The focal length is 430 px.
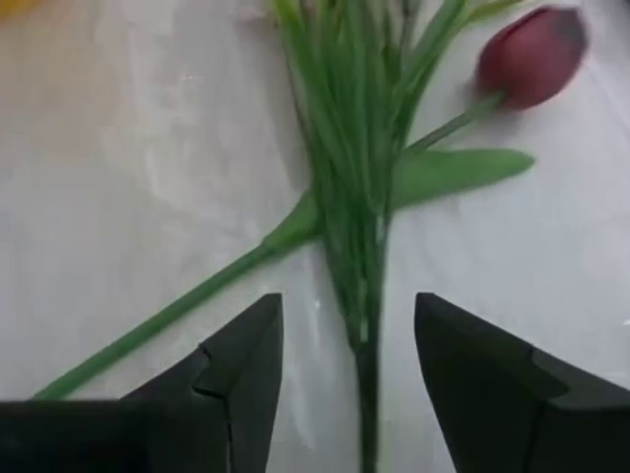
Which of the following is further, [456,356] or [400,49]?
[400,49]

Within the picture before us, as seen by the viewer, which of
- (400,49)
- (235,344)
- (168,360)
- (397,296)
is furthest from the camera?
(400,49)

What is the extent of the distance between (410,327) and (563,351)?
0.056 m

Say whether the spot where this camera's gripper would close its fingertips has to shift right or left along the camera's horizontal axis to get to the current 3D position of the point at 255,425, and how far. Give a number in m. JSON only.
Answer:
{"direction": "left", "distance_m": 0.020}

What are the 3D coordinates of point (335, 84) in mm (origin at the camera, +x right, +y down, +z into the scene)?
(8, -57, 160)

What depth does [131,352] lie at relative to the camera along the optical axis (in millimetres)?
123

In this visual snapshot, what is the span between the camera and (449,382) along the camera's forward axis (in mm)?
84

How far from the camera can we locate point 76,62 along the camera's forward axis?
16.0cm

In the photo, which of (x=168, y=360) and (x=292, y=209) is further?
(x=292, y=209)

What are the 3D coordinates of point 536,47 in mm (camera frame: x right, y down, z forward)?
(84, -72, 162)

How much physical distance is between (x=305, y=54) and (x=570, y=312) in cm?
13.8

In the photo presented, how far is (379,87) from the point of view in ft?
0.542

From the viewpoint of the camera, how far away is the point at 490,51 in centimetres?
16.7

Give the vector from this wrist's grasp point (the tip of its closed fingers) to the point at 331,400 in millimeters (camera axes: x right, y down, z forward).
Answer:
(-4, 30, 18)

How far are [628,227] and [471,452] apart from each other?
0.485ft

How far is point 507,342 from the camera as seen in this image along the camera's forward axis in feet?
0.259

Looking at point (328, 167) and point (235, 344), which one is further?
point (328, 167)

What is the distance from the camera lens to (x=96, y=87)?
157 mm

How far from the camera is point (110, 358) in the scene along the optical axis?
0.121m

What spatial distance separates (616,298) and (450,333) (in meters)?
0.117

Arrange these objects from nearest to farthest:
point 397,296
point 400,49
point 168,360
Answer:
point 168,360 < point 397,296 < point 400,49

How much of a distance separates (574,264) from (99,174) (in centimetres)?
17.8

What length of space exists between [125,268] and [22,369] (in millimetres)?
38

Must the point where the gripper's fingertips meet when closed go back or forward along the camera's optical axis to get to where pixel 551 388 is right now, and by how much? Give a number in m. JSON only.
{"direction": "back", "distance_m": 0.047}

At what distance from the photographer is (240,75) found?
0.565 feet

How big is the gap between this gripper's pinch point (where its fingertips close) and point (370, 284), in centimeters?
3.5

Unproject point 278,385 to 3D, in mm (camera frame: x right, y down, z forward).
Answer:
(-9, 36, 101)
